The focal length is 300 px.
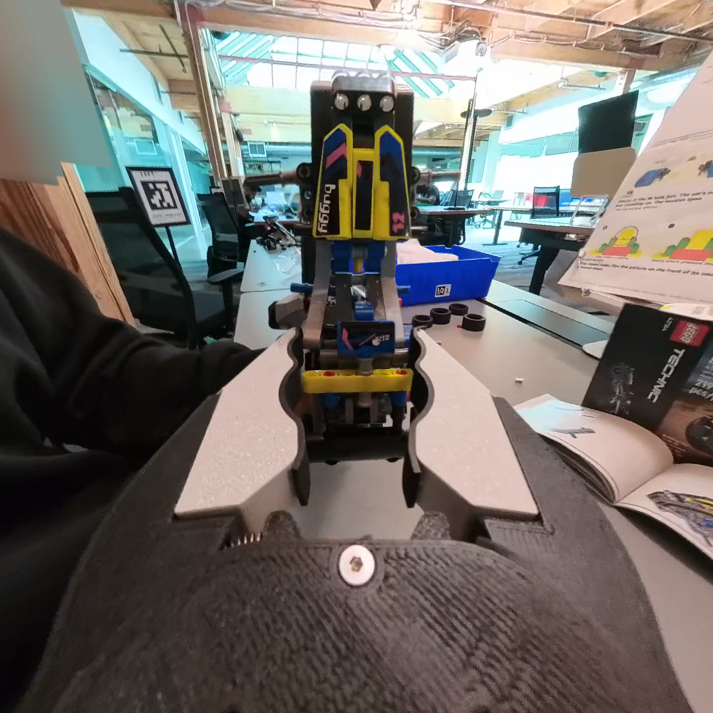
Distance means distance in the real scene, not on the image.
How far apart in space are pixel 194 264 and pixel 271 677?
15.841 ft

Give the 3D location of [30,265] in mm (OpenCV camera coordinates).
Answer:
(-297, -83, 273)

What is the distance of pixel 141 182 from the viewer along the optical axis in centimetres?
162.4

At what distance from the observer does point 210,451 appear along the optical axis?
0.073 metres

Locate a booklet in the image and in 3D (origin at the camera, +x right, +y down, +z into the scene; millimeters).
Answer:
(617, 463), at (238, 98, 273)

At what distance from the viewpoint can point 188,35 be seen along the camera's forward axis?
371.8 cm

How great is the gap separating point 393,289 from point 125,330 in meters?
0.320

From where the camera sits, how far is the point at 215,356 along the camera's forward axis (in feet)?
0.938

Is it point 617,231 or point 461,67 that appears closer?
point 617,231

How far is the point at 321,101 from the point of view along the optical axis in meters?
0.126

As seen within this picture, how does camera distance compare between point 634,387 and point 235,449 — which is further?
point 634,387

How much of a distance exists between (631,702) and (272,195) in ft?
15.002

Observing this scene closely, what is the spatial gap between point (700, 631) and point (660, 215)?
0.480 metres

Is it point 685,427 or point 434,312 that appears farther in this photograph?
point 434,312

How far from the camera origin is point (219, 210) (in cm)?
308.9

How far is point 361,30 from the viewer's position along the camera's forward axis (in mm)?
4173

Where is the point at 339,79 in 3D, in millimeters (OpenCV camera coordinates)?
(-7, -109, 118)

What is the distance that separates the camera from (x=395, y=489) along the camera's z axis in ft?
0.904
